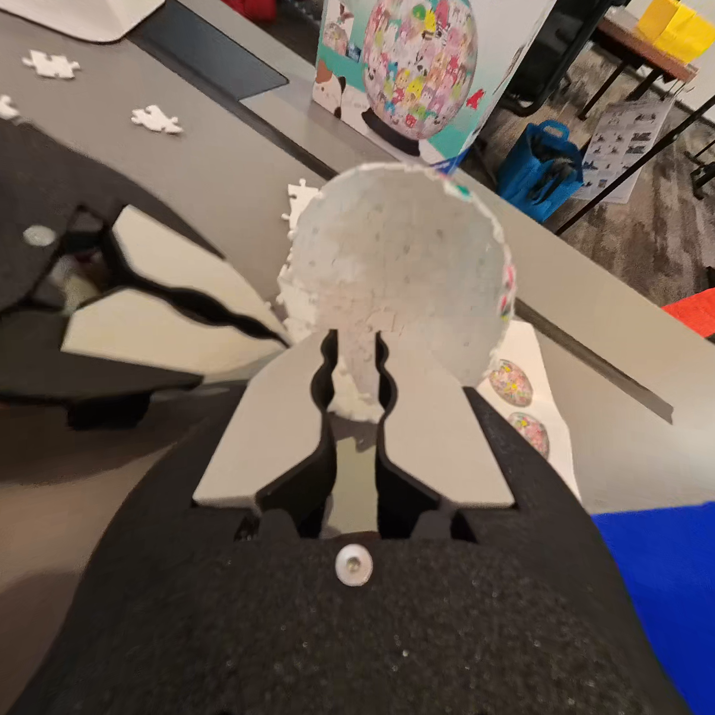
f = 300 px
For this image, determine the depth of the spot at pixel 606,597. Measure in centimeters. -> 4.9 centimeters.
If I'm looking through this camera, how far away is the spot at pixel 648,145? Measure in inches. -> 57.7 inches.
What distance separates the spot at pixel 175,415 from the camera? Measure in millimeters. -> 176 millimeters.
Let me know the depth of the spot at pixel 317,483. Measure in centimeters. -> 7.0 centimeters.
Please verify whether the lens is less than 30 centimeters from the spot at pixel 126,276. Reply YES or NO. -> YES.
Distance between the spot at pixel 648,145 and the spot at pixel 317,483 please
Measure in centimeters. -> 226.5 centimeters.
